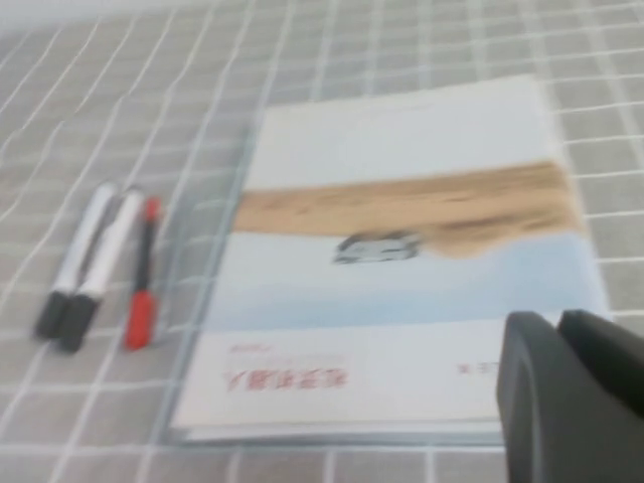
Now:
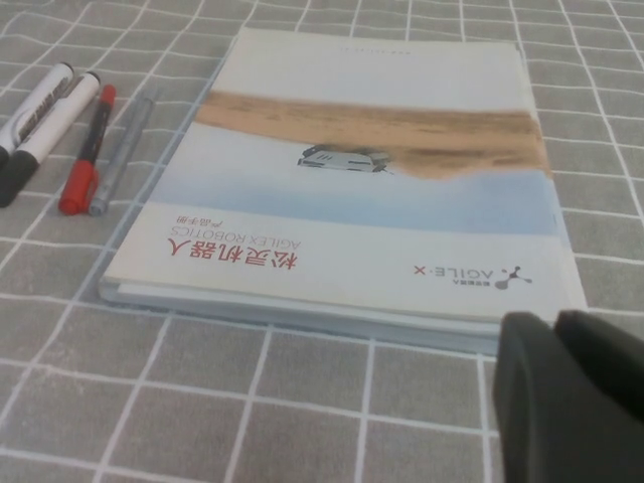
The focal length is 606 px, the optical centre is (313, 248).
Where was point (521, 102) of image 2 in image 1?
[545, 149]
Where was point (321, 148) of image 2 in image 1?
[354, 239]
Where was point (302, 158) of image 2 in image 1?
[337, 254]
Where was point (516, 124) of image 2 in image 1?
[543, 177]
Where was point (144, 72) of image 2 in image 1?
[178, 172]
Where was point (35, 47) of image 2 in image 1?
[77, 163]
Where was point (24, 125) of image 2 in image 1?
[81, 258]
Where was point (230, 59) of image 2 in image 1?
[255, 150]
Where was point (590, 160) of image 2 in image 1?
[628, 196]
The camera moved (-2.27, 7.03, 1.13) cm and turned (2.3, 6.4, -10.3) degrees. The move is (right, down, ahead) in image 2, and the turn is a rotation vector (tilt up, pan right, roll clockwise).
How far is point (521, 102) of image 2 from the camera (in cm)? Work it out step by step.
Match in image 1: (545, 149)
Lens distortion: small
Without the rotation = (545, 149) rotated by (-2.3, -6.4, 10.3) degrees = (481, 212)
Shift in y = 212 − 102 = 110 px
Pixels from centre = 212 − 248 = -36 px
Depth = (focal length × move down − pixels from centre × move ahead) / shift = (606 × 7.03 − (-36) × 1.13) / 110 = (4260.18 − (-40.68)) / 110 = 4300.86 / 110 = 39.1 cm
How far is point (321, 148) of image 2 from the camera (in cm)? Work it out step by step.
Match in image 1: (354, 239)
Lens distortion: small
Without the rotation = (354, 239) rotated by (-2.3, -6.4, 10.3) degrees = (285, 265)
Shift in y = 265 − 148 = 117 px
Pixels from centre = 265 − 248 = 17 px
Depth = (focal length × move down − pixels from centre × move ahead) / shift = (606 × 7.03 − 17 × 1.13) / 117 = (4260.18 − 19.21) / 117 = 4240.97 / 117 = 36.2 cm
